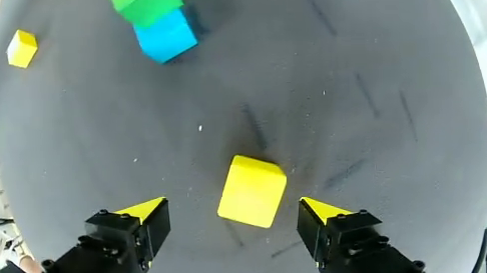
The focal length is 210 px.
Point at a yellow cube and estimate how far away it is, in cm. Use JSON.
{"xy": [256, 183], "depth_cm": 10.4}
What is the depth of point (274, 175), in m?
0.104
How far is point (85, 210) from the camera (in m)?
0.142
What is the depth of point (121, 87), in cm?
14.0
